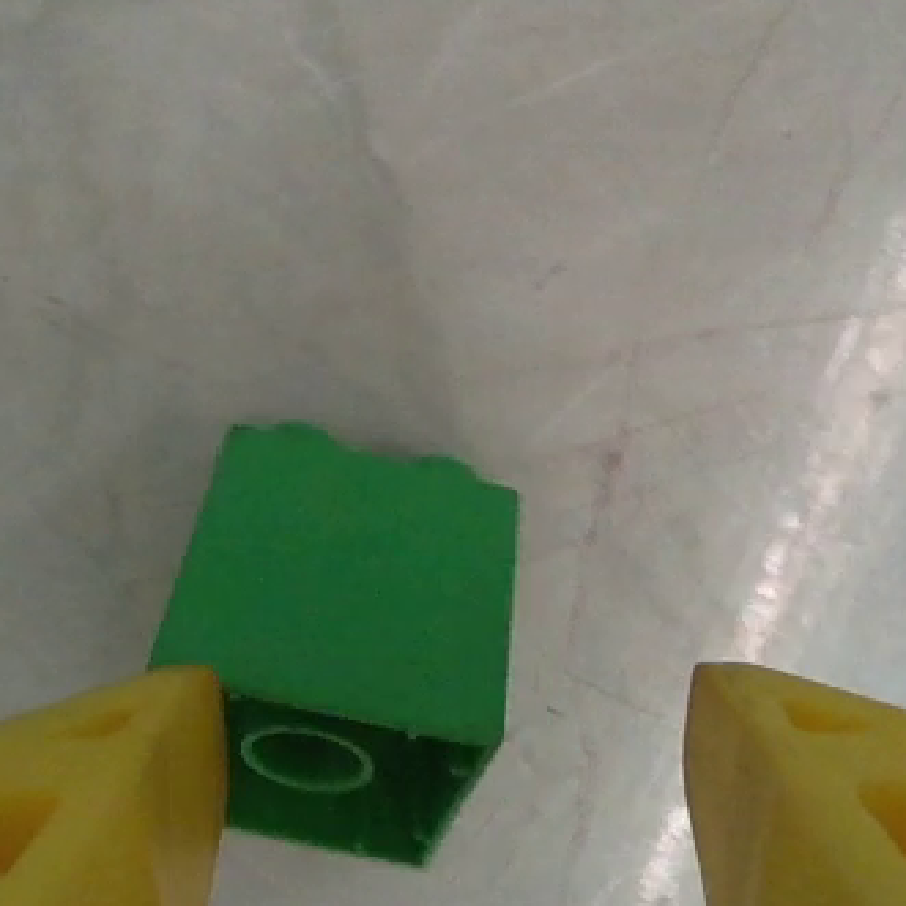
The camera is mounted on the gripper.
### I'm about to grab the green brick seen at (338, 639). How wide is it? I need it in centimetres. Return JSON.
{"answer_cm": 3.2}

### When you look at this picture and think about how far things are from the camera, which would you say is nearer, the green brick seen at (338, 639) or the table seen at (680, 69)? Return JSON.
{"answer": "green brick"}

